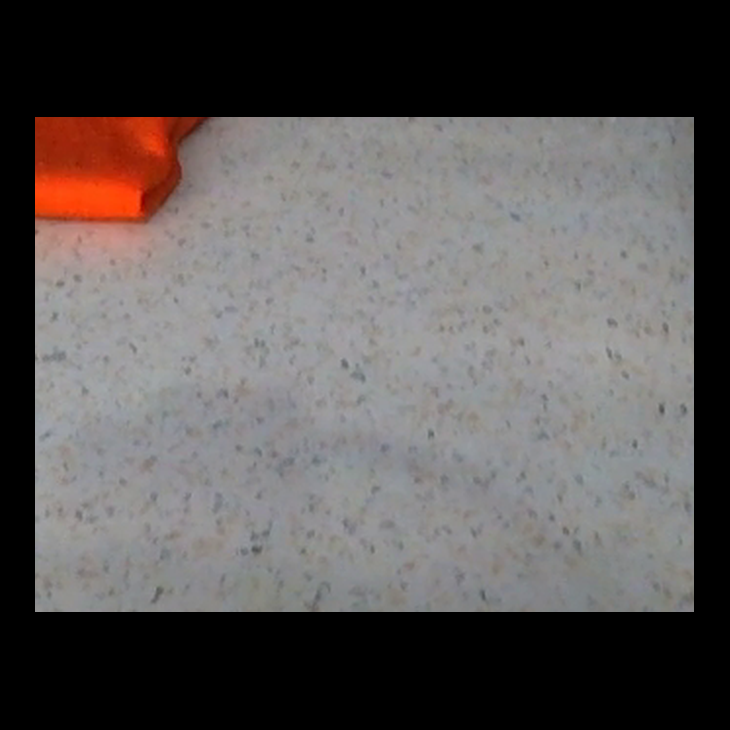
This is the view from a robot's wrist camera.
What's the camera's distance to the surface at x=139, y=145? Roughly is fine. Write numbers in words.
Thirty-one centimetres

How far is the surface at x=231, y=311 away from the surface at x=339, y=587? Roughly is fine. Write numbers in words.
Eleven centimetres

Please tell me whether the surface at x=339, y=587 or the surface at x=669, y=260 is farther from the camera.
The surface at x=669, y=260

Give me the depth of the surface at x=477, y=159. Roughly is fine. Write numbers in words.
Thirty-four centimetres

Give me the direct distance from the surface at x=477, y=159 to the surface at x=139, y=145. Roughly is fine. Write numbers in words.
Fourteen centimetres

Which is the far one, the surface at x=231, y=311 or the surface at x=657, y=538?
The surface at x=231, y=311

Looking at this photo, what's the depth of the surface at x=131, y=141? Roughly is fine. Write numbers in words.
Thirty-one centimetres

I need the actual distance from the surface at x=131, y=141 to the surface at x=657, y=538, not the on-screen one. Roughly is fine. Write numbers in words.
Twenty-four centimetres

